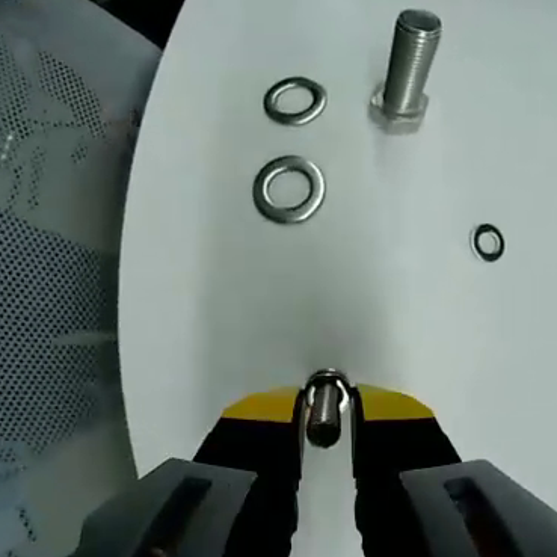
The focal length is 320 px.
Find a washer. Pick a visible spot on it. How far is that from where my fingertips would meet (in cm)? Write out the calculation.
Where the fingertips would meet: at (341, 377), depth ≈ 12.8 cm
Washer: at (290, 163), depth ≈ 16.3 cm
Ahead = object depth − fingertip depth = 16.3 − 12.8 = 3.5 cm
Right of the fingertips ≈ -2.4 cm
Down from the fingertips ≈ -9.9 cm
Straight-line distance = √(ahead² + right² + down²) = √(3.5² + (-2.4)² + (-9.9)²) = 10.8 cm
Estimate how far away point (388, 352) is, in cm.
13.9
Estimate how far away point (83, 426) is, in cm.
13.6
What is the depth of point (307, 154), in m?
0.165
